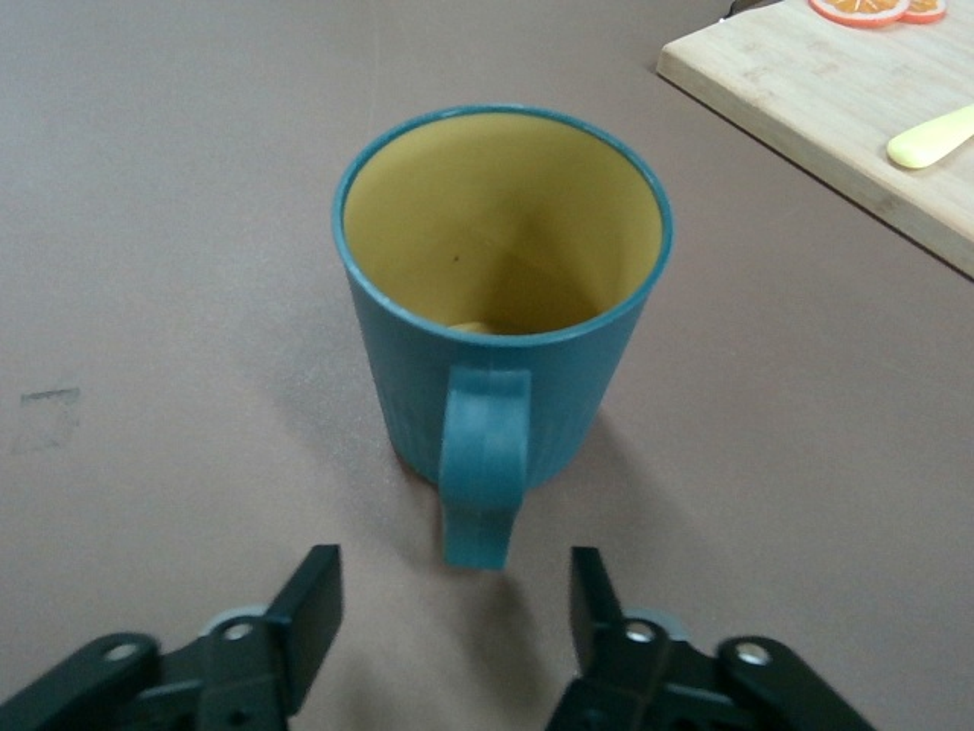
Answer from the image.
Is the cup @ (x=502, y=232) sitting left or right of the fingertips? Right
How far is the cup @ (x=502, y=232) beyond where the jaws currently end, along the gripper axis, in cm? Approx. 4.8 centimeters
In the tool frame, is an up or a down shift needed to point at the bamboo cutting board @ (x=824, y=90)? Up
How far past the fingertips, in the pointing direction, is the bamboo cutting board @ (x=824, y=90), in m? Approx. 0.179 meters
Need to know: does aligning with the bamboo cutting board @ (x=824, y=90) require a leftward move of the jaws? No
